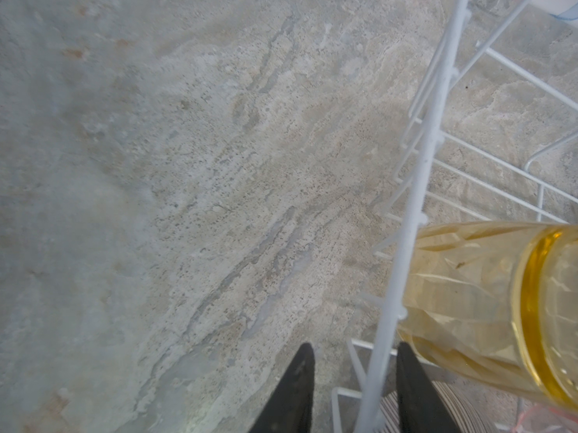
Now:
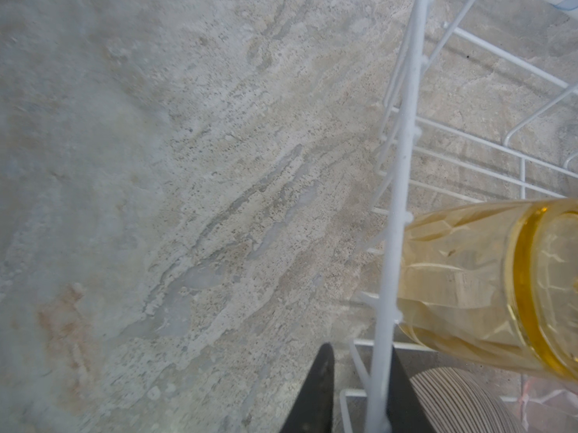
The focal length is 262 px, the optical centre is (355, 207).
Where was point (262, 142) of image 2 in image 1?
[252, 209]
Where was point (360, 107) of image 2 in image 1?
[355, 157]
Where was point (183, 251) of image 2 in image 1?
[174, 339]
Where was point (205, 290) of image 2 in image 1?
[199, 378]
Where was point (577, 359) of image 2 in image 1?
moved
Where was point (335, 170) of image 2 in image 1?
[331, 230]
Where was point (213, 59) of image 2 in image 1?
[196, 123]
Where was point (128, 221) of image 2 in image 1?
[114, 314]
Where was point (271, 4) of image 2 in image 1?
[256, 54]
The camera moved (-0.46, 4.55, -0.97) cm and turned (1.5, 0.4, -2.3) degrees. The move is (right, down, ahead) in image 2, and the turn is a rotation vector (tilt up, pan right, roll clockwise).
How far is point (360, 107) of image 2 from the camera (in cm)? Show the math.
Match in image 1: (355, 157)
Lens distortion: small, but non-square pixels can throw off triangulation
Depth ≈ 21.3 cm
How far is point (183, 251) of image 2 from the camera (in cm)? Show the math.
Match in image 1: (174, 339)
Lens distortion: small, but non-square pixels can throw off triangulation
Depth ≈ 15.6 cm
